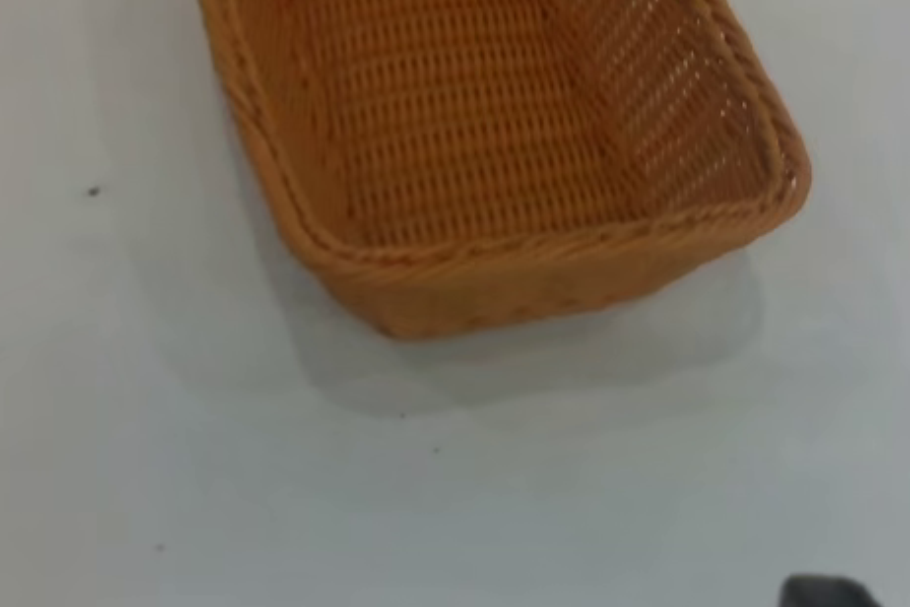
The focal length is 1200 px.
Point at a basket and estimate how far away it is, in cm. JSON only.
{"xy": [511, 113], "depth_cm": 56.1}
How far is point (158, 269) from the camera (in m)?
0.51
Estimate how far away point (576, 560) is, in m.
0.46
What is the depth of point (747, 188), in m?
0.46
